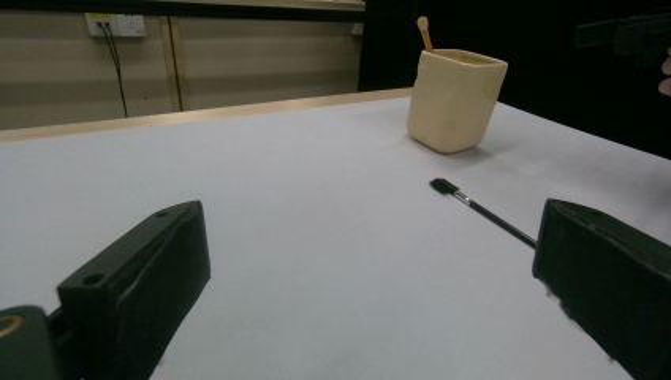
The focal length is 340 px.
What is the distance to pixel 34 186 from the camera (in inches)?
11.33

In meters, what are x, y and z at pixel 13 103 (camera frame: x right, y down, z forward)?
(-1.071, -0.288, 1.134)

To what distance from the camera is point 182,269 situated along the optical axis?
0.074 m

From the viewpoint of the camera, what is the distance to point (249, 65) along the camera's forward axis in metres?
1.572

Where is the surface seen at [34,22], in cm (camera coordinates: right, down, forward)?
(-95.1, -52.7, 107.6)

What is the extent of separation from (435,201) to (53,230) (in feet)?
1.031

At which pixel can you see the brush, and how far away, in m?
(475,208), 0.328 m

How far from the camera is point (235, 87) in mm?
1588

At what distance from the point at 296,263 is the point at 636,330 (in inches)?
7.83

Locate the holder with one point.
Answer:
[454,98]

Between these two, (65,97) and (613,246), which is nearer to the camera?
(613,246)

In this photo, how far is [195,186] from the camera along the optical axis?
0.314 meters

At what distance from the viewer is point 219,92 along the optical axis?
1557 mm

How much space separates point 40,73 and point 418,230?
1420 mm

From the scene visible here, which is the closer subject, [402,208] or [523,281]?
[523,281]

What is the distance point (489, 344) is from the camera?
203mm

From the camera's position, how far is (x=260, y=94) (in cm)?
166.7

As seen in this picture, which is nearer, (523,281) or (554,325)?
(554,325)
